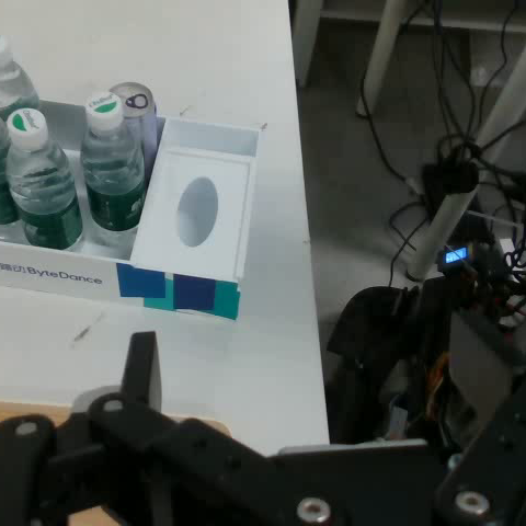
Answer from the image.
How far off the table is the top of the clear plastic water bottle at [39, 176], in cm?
19.2 centimetres.

